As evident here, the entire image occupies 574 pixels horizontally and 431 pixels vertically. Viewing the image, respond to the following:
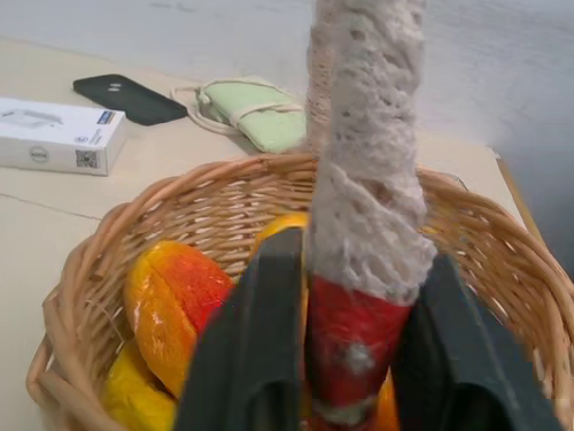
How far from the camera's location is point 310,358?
7.2 cm

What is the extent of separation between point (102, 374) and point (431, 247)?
181 mm

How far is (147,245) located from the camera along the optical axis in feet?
0.68

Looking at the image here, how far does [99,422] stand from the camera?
11.6 centimetres

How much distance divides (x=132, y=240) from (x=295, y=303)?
0.15m

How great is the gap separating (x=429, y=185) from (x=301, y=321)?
8.11 inches

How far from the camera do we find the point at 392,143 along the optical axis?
2.52 inches

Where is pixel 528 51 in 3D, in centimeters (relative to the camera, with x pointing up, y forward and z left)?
(23.7, 63.2, -34.8)

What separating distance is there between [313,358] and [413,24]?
0.05 metres

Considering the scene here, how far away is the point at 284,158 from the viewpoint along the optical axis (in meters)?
0.28

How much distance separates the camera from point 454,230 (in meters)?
0.25

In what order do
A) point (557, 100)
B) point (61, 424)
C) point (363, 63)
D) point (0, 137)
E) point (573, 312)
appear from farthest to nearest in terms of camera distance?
1. point (557, 100)
2. point (0, 137)
3. point (573, 312)
4. point (61, 424)
5. point (363, 63)

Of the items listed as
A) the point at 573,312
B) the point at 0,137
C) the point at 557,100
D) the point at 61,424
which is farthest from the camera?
the point at 557,100

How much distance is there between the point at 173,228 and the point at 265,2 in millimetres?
533

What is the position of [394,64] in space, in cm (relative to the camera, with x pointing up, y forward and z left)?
(2.2, 6.4, -1.5)

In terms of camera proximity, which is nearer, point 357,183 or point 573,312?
point 357,183

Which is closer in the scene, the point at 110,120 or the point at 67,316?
the point at 67,316

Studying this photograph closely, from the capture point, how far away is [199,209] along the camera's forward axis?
0.24m

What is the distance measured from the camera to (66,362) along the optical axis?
13.0 centimetres

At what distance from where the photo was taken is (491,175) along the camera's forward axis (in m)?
0.62

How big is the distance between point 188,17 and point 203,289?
599 mm

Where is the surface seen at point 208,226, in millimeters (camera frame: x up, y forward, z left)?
(-6, 239, 41)

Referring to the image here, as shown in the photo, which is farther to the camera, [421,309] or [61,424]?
[61,424]
